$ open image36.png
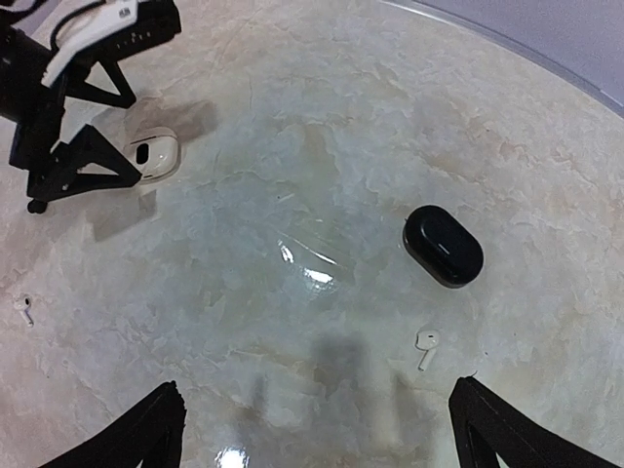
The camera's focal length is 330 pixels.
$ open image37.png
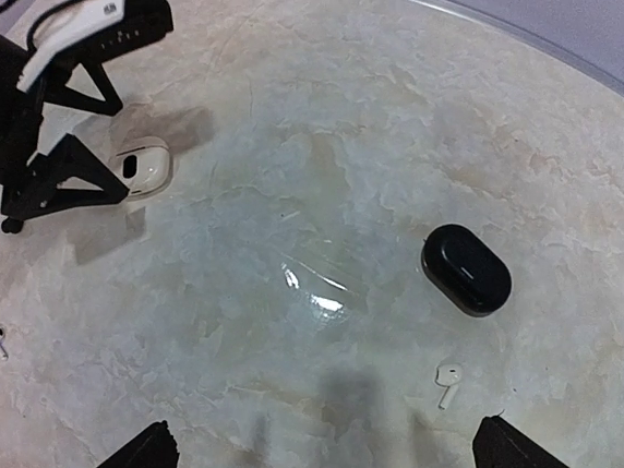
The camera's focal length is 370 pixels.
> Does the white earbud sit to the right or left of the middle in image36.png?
right
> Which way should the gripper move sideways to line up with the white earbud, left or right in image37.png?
right
